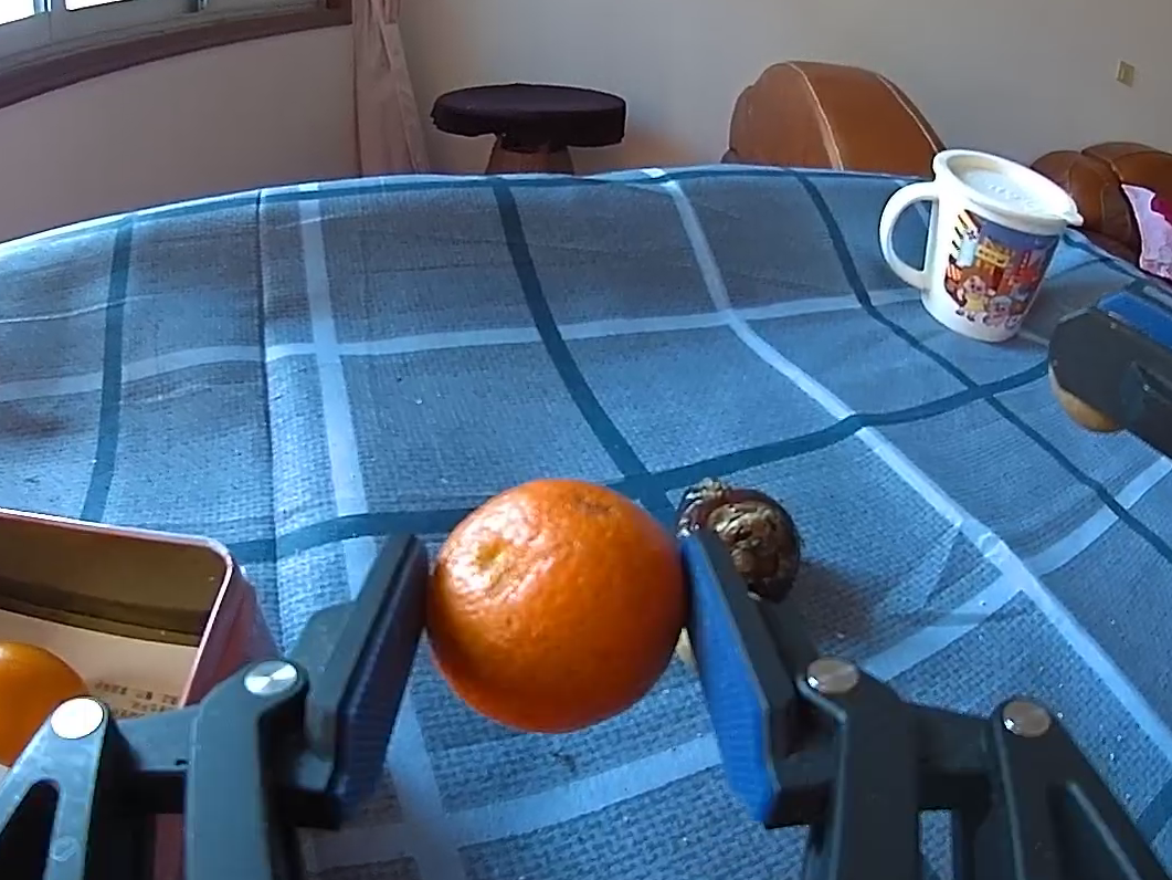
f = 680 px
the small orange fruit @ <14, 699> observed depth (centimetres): 11.5
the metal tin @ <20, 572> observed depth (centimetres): 15.9
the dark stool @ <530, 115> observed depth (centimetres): 184.4
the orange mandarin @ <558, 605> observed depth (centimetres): 10.0
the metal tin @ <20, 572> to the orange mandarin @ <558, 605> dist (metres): 0.182
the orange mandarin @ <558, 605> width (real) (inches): 1.7
